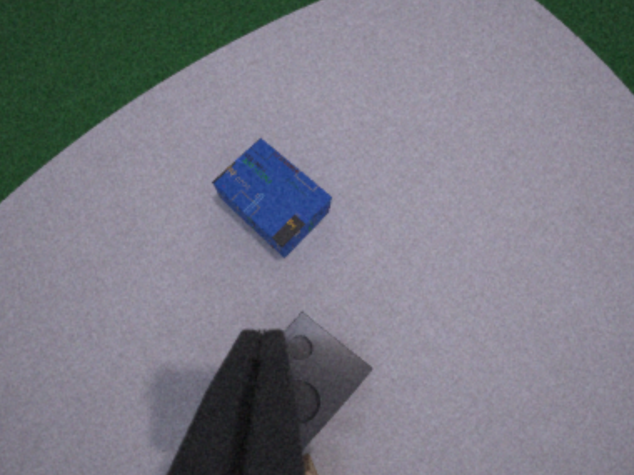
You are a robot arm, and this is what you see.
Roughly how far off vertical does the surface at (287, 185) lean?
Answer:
90°
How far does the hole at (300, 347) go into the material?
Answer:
1 cm
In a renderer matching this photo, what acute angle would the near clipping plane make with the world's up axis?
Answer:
74°
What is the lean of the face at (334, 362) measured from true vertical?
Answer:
90°
